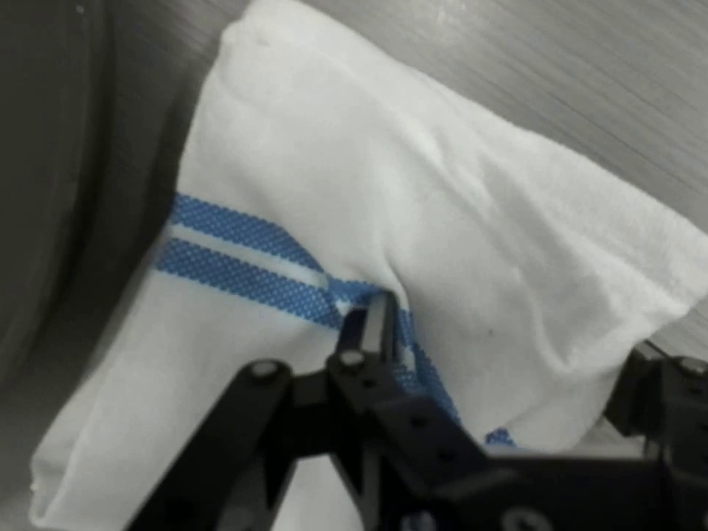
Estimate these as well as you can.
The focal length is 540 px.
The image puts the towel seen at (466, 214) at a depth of 146 millimetres.
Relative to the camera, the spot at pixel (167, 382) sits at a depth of 164 millimetres.
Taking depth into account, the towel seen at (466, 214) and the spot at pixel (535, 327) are 36 millimetres apart.
